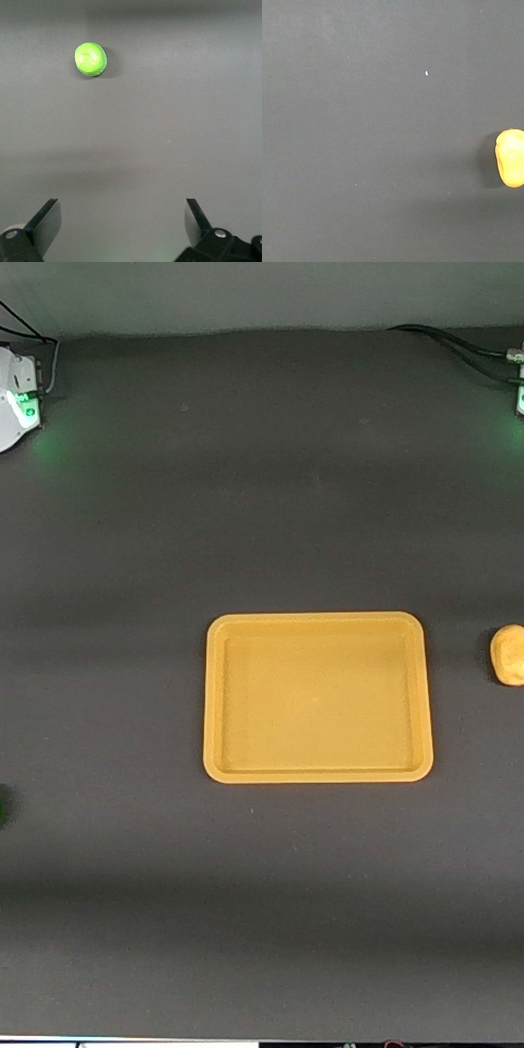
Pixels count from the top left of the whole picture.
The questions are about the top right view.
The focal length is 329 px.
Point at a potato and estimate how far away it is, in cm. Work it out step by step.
Position in the image: (515, 156)
Edges: (514, 129), (514, 188)
Span in the image = 188 - 129 = 59 px
Real span ≈ 9.0 cm
Distance from the camera = focal length · real span / span in the image = 329 · 9.0 / 59 = 50.2 cm
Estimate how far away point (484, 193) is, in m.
0.560
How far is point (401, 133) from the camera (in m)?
0.535
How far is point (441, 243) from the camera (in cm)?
58.4
